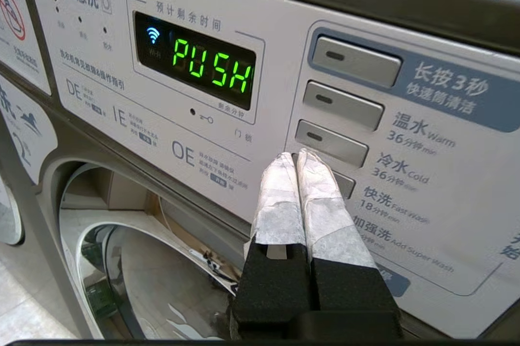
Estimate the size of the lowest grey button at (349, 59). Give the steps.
Physical size ≈ 2.8 cm
Edges: (314, 49), (397, 74)
Size in pixels = √((397 − 314)² + (74 − 49)²) = 87 px
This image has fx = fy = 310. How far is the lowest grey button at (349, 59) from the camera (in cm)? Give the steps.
Depth = focal length × physical size / size in pixels = 310 × 2.8 / 87 = 10.0 cm
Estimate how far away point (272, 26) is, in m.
0.110
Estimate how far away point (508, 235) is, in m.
0.102
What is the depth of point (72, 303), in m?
0.766
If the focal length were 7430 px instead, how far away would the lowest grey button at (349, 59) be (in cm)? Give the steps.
Depth = focal length × physical size / size in pixels = 7430 × 2.8 / 87 = 239.1 cm
